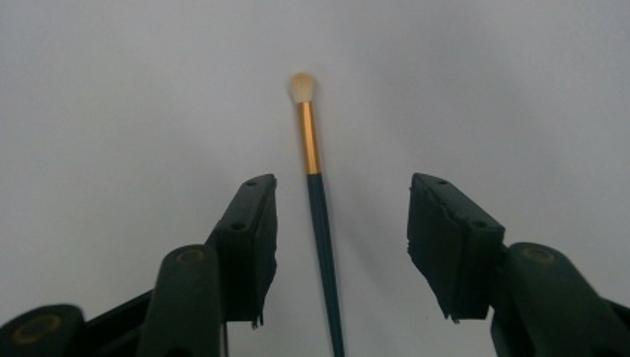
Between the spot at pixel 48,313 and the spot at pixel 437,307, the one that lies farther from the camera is the spot at pixel 437,307.
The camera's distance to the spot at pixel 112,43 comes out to 157 millimeters.
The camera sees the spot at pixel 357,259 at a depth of 165 millimeters.
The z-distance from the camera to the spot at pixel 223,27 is 156 millimeters.
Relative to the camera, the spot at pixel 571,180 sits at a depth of 160 millimeters.
